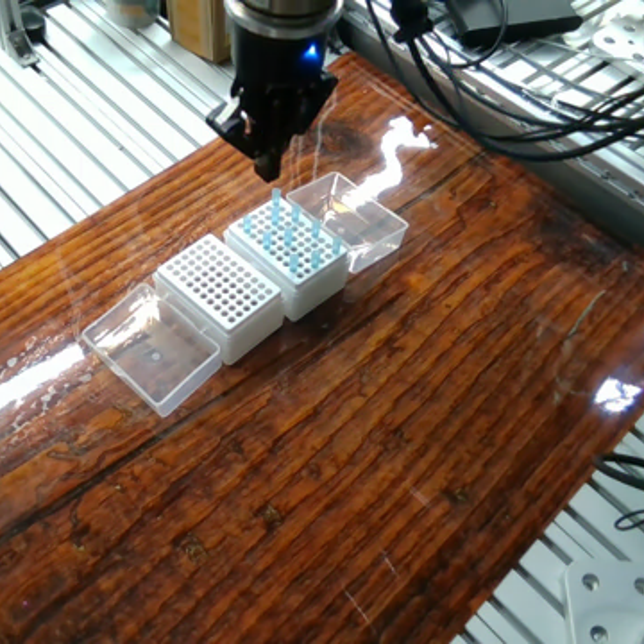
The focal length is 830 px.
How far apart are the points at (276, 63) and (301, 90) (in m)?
0.059
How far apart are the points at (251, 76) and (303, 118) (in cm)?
9.5
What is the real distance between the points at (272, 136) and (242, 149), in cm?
3.0
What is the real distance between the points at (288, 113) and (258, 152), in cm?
4.3
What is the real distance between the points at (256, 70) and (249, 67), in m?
0.006
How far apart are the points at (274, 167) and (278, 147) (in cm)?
2.2
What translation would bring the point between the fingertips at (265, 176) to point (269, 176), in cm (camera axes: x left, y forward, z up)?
-0.3, -1.6, -0.3
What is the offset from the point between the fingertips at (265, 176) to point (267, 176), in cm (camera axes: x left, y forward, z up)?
-0.2, -1.6, -0.3
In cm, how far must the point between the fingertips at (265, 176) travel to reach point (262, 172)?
1.9
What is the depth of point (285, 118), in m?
0.703
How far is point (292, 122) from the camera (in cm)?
70.7
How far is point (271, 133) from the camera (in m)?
0.698
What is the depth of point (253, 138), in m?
0.716
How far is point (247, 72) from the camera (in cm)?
64.1
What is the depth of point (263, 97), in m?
0.669
